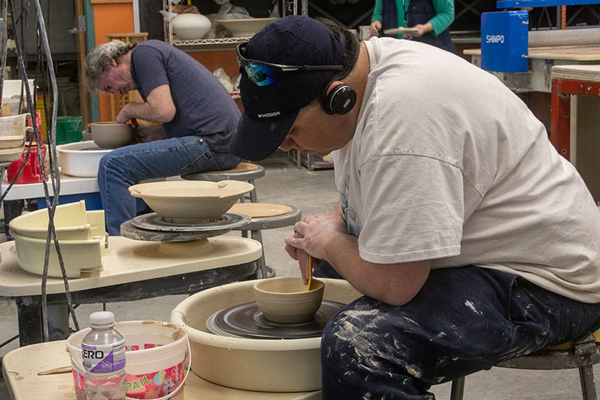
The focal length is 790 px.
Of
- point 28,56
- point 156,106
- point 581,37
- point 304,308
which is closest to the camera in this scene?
point 304,308

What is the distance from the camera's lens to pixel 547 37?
5015mm

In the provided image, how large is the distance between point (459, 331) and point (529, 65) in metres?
3.24

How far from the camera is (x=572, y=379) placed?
2.88 metres

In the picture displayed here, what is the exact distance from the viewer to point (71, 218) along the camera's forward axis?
223cm

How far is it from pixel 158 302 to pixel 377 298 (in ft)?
8.14

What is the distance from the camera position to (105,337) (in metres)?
1.33

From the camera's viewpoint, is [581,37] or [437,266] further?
[581,37]

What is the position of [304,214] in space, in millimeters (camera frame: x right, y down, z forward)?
(30, 101, 5528)

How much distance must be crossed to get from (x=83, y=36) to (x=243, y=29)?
1.50 meters

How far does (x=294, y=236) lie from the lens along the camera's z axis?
177 cm

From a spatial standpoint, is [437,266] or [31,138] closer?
[437,266]

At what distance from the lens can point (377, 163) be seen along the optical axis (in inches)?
55.4

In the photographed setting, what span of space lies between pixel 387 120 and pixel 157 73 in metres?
2.91

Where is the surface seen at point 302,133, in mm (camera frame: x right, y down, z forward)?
(6, -136, 1611)

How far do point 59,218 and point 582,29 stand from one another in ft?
13.2

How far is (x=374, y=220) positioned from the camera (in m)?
1.42

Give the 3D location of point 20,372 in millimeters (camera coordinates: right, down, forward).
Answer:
(-567, 351, 1599)

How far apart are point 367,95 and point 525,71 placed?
10.2ft

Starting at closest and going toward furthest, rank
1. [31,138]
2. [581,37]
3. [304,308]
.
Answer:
[304,308]
[31,138]
[581,37]

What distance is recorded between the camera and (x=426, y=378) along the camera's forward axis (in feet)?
4.96

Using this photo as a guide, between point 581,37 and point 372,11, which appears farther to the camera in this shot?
point 372,11

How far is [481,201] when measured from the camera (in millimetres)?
1540
